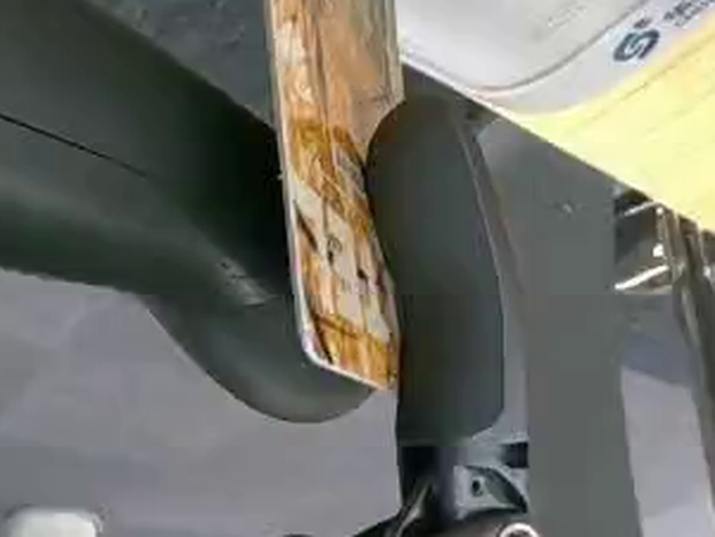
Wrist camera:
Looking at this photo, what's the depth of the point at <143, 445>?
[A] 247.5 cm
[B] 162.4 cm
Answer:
A
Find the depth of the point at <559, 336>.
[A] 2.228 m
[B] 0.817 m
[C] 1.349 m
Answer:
C
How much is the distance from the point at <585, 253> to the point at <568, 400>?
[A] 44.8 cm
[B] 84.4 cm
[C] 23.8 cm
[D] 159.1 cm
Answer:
C
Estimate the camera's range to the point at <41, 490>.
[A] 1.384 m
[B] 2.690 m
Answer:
B
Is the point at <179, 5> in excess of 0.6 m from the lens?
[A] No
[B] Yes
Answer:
B
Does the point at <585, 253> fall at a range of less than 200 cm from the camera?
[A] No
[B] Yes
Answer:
B
